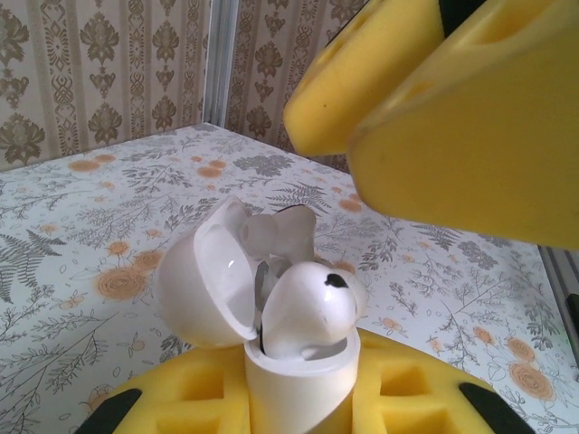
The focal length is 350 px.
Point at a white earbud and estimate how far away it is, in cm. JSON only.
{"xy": [312, 309], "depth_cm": 6.4}
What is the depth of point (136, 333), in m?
0.289
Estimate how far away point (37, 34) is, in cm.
47.0
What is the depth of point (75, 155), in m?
0.538
